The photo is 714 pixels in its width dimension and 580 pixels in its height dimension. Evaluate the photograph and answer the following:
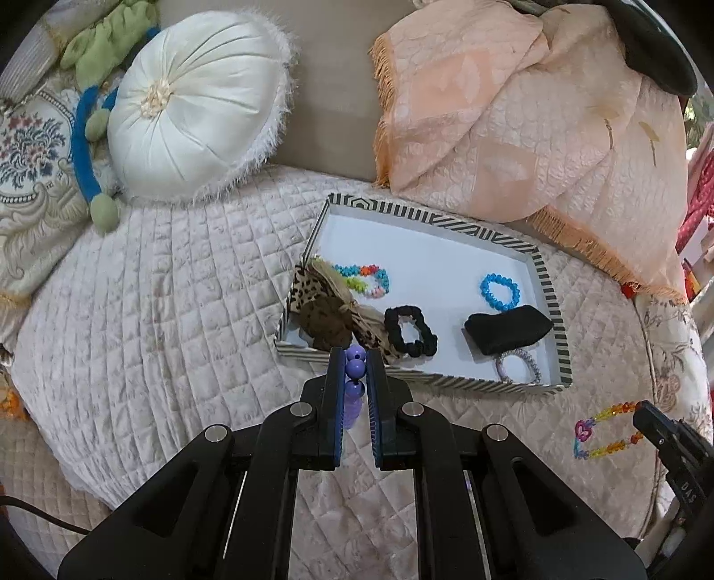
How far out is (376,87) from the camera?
1.178 ft

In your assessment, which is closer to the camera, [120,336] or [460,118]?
[120,336]

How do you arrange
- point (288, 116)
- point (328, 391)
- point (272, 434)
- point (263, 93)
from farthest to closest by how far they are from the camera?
point (288, 116) → point (263, 93) → point (328, 391) → point (272, 434)

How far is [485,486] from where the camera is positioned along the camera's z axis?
0.050 m

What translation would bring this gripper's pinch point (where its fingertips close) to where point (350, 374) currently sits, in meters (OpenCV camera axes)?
(-0.001, 0.001, -0.012)

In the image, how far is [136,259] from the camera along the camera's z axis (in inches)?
11.96

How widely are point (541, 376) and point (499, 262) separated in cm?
18.6

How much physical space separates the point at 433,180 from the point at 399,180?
0.057 metres

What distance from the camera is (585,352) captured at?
11.72 inches

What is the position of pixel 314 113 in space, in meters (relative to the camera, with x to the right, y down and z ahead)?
(-0.069, -0.320, 0.416)

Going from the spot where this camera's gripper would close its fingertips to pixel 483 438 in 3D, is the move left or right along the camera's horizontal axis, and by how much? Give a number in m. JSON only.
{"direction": "right", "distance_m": 0.036}

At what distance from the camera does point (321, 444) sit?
0.221 ft

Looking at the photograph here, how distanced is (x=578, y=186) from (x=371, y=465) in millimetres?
502

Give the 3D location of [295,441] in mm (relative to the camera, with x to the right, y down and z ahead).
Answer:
(-16, 42, 68)

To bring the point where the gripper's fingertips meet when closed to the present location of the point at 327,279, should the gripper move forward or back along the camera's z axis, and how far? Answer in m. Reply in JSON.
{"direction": "forward", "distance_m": 0.141}

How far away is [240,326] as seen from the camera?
0.274 meters

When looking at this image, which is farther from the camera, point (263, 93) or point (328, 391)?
point (263, 93)

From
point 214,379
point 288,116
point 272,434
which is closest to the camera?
point 272,434

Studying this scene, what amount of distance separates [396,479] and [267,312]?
0.214 metres

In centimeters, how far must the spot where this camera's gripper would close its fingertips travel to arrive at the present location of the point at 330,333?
11.3

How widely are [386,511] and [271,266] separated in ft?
0.961

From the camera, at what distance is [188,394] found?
0.219m

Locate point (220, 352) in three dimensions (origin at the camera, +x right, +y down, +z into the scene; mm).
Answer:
(-135, 60, 253)

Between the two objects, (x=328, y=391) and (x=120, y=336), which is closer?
(x=328, y=391)

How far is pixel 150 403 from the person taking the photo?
0.203 meters

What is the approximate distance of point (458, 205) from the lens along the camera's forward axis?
1.374ft

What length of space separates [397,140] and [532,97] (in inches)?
9.80
